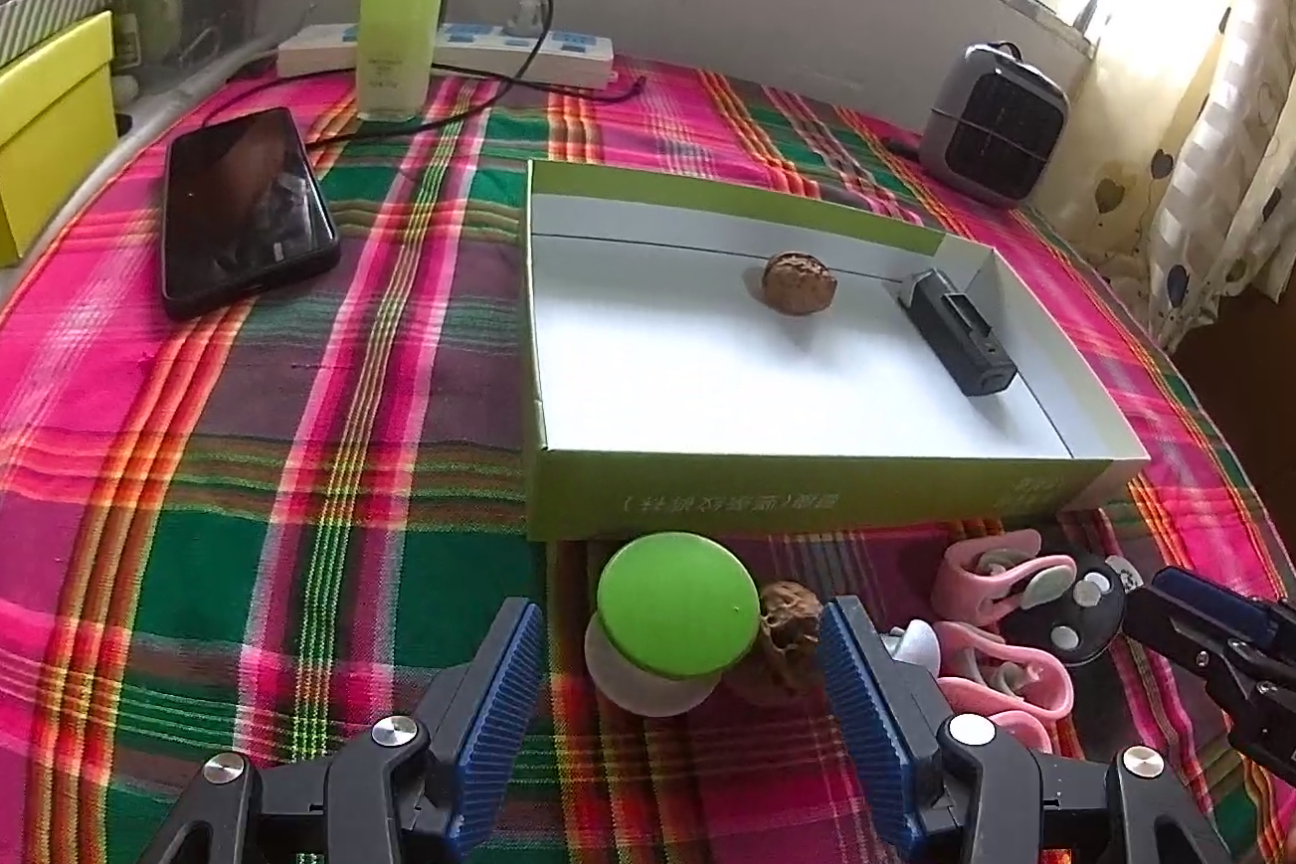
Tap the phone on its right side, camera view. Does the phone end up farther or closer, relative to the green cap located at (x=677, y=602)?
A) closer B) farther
B)
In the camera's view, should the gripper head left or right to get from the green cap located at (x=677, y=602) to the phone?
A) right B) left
B)
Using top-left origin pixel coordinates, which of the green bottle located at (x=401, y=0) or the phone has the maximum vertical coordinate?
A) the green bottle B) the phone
B)
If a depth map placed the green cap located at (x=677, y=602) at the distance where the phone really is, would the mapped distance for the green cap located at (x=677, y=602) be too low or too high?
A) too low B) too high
B)
